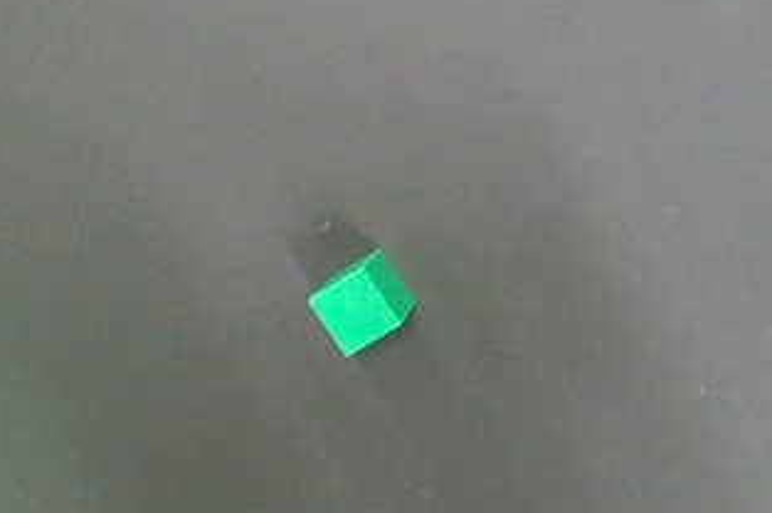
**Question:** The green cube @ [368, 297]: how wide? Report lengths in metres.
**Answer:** about 0.046 m

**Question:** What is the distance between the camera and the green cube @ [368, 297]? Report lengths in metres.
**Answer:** about 0.479 m

